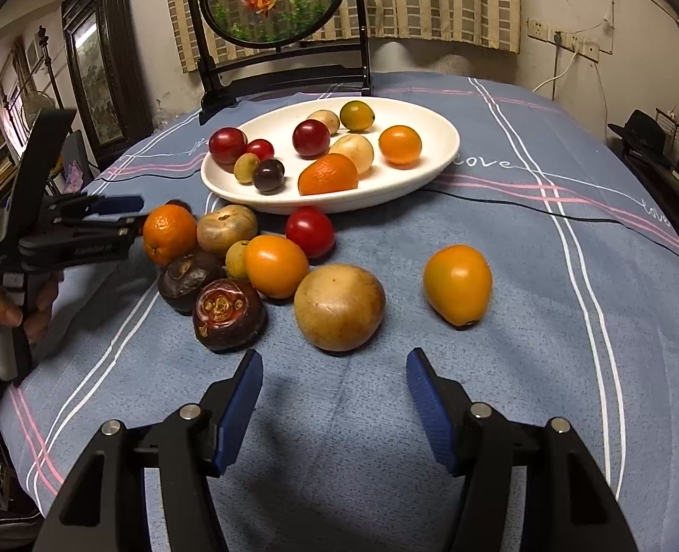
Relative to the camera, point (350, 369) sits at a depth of 13 cm.
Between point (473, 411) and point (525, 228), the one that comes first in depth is point (473, 411).
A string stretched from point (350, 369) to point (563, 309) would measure 13 cm.
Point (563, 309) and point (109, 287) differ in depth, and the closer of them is point (563, 309).
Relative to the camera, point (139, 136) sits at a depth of 118 cm.
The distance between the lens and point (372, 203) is 19 cm.
